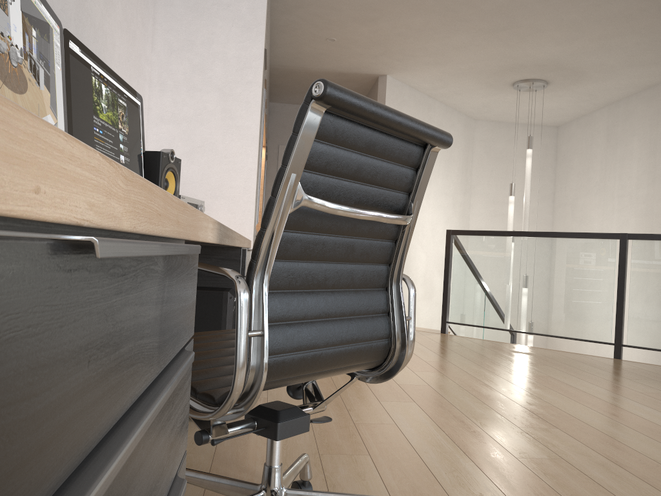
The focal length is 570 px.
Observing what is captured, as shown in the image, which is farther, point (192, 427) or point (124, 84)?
point (192, 427)

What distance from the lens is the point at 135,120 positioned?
2182 mm

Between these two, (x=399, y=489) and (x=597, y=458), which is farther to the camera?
(x=597, y=458)

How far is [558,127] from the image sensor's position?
8165 millimetres

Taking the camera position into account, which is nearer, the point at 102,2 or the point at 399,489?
the point at 399,489

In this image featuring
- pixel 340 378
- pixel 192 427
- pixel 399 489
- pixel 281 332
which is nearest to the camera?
pixel 281 332

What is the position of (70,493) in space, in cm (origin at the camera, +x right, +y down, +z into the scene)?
(-13, 12, 28)

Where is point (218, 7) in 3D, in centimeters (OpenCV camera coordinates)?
(-61, -132, 314)

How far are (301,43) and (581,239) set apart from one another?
123 inches

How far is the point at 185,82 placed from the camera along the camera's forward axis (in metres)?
3.12

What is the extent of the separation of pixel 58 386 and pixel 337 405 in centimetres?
250

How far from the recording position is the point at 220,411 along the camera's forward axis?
3.19 ft

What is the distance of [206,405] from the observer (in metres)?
1.04

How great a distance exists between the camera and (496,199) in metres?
8.06

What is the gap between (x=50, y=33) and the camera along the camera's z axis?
4.72 feet

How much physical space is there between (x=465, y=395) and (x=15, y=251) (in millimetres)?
3013

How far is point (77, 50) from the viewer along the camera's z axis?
166 centimetres

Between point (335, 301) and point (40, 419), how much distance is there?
0.97m

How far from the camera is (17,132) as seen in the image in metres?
0.21

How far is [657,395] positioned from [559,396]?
0.64 m

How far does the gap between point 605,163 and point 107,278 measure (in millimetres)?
7546

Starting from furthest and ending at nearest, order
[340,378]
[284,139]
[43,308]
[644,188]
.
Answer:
[284,139] → [644,188] → [340,378] → [43,308]

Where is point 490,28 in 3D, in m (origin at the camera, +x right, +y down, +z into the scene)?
(1.36, -1.87, 4.87)
